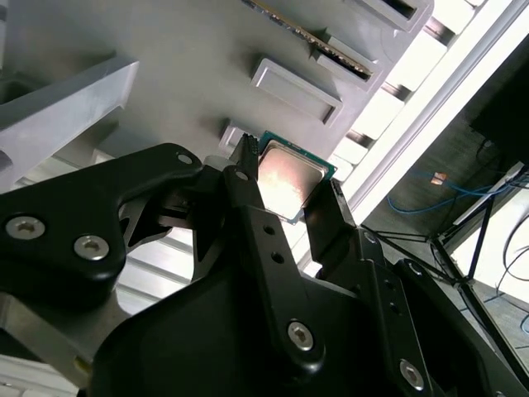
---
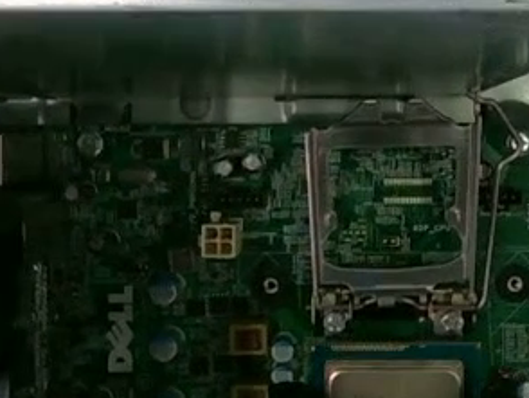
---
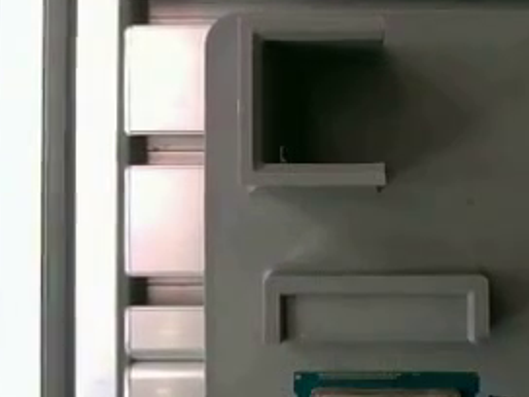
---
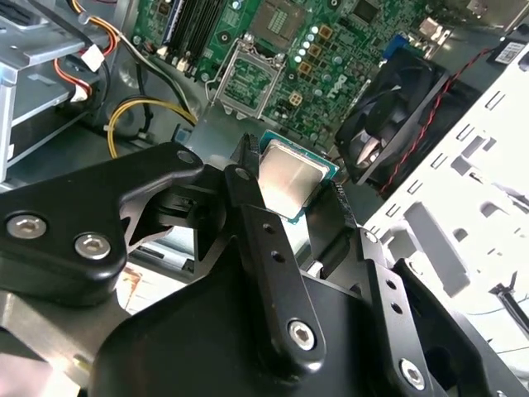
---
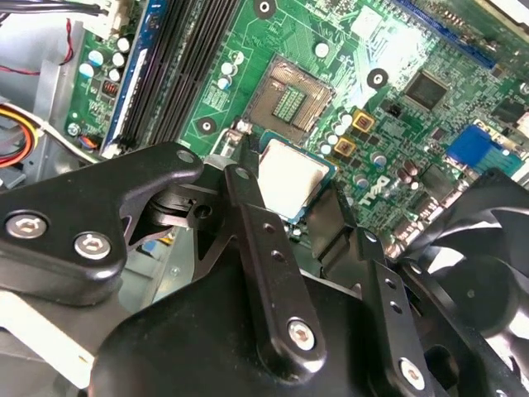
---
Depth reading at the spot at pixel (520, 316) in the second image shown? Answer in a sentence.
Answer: The spot at pixel (520, 316) in the second image shown sits about 21.6 centimeters away.
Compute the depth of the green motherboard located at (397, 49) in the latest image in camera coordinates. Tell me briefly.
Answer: 18.0 centimeters.
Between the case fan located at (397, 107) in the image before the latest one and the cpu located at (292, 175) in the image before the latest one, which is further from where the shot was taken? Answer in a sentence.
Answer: The farther one is the case fan.
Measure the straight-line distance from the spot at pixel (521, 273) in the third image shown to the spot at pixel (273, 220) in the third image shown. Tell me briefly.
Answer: About 7.0 centimeters, straight-line.
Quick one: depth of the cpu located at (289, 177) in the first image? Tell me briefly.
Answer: 14.9 centimeters.
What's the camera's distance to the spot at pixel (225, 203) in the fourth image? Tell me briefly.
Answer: 10.4 centimeters from the camera.
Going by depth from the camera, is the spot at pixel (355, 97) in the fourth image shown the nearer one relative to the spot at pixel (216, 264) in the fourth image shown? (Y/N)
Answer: N.
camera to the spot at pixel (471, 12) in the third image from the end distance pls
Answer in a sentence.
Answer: That's 20.6 centimeters.
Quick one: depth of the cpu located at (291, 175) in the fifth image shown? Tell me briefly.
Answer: 14.9 centimeters, roughly.
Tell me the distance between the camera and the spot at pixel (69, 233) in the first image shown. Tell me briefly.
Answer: Approximately 6.5 centimeters.
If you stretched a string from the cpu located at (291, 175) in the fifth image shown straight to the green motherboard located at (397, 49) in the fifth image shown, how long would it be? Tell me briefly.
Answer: Straight line: 10.0 centimeters.
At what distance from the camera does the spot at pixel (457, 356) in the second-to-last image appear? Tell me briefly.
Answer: 8.7 centimeters or so.
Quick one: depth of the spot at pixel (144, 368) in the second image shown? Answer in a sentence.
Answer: The depth is 23.1 centimeters.
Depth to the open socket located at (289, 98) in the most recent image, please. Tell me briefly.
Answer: Estimated at 19.5 centimeters.
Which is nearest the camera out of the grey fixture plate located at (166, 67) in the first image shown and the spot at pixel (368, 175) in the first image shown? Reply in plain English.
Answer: The grey fixture plate located at (166, 67) in the first image shown, it seems.
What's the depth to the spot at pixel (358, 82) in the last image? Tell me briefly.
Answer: Depth: 19.0 centimeters.
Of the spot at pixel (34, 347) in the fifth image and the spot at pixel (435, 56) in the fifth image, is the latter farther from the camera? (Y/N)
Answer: Y.
